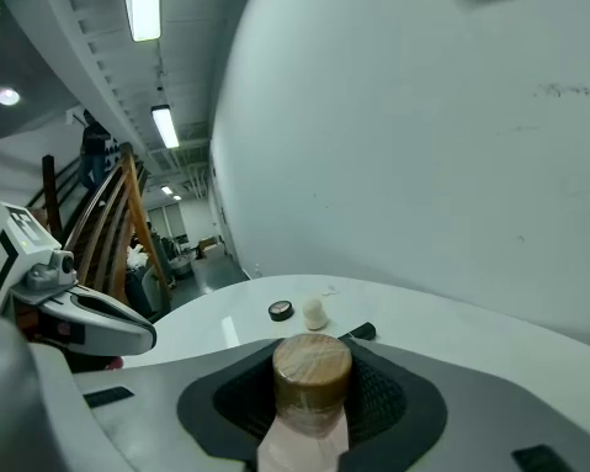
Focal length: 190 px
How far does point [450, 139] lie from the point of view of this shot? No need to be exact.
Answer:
Approximately 208 millimeters.
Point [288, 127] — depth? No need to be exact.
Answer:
Approximately 609 millimeters.
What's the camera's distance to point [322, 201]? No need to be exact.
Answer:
Approximately 551 millimeters.
